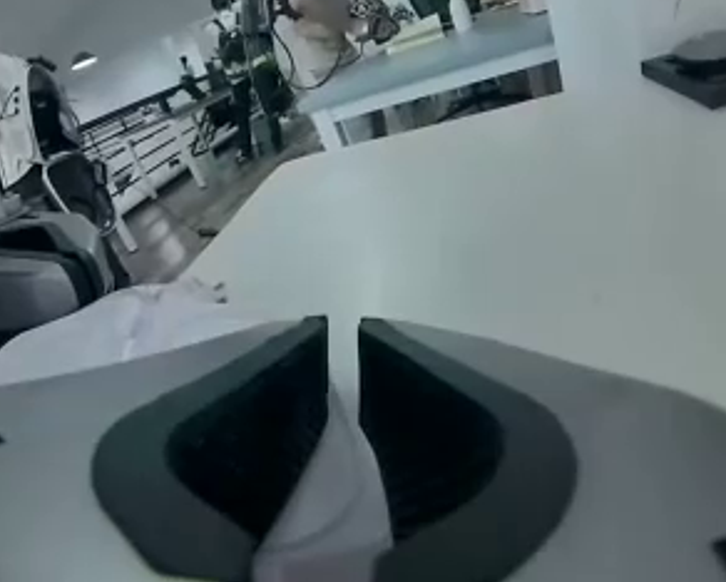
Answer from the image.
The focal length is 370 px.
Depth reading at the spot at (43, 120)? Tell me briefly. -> The spot at (43, 120) sits about 1414 mm away.
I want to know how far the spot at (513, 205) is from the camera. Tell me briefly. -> Looks like 218 mm.
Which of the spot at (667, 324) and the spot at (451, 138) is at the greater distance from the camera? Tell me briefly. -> The spot at (451, 138) is farther.
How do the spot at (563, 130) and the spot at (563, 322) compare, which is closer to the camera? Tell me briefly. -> The spot at (563, 322), it seems.
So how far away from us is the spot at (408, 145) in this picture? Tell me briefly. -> The spot at (408, 145) sits about 343 mm away.
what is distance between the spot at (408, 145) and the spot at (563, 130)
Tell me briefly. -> ~144 mm
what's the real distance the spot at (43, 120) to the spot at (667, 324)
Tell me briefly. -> My estimate is 2303 mm.
